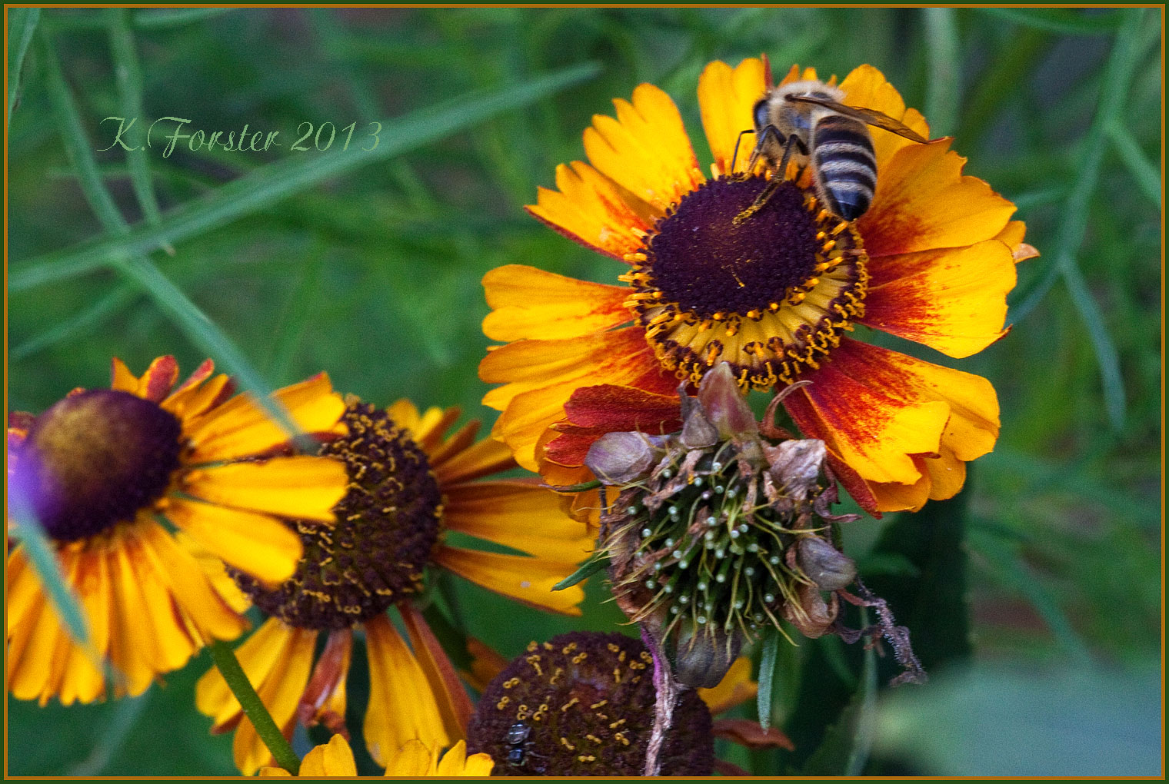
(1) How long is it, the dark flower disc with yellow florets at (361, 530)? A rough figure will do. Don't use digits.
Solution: two centimetres
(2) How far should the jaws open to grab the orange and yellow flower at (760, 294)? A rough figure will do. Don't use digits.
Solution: four centimetres
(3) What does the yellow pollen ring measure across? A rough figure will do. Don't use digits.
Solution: two centimetres
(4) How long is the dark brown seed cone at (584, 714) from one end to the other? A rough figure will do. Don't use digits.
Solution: two centimetres
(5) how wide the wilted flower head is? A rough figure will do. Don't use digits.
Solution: two centimetres
